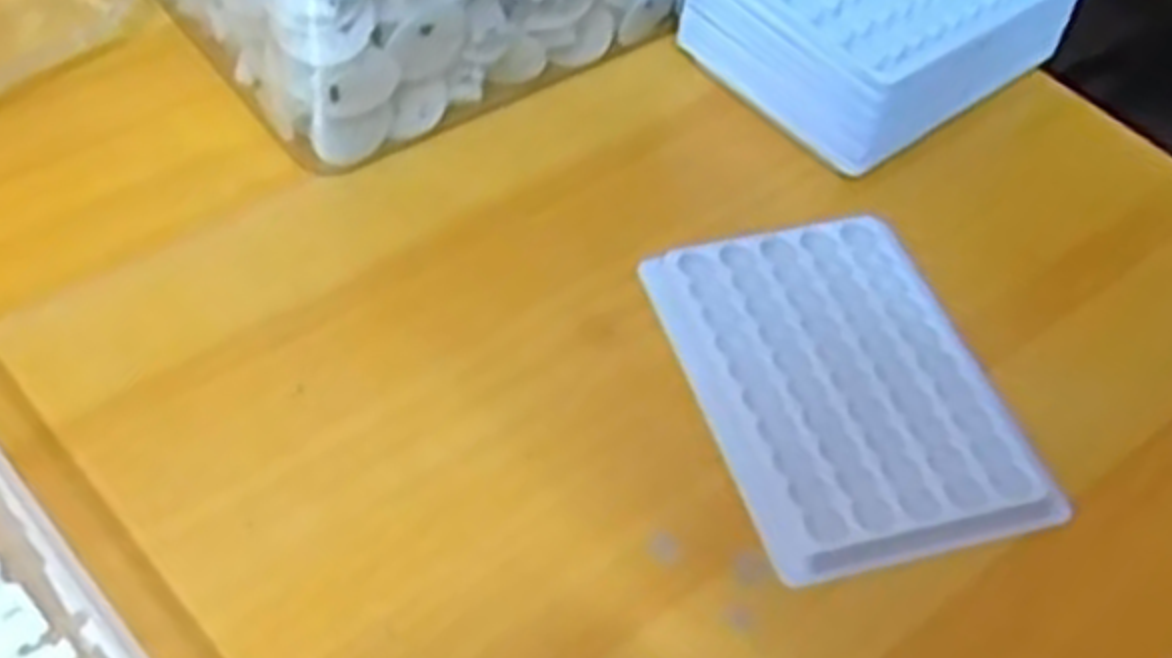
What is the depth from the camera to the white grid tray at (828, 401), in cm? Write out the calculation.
Edges: (776, 230), (929, 556)
Actual size across the line of sight ≈ 11.7 cm
Size in the image = √((929 − 776)² + (556 − 230)²) = 360 px
Focal length ≈ 1420 px
Distance = focal length × actual size / size in the image = 1420 × 11.7 / 360 = 46.1 cm
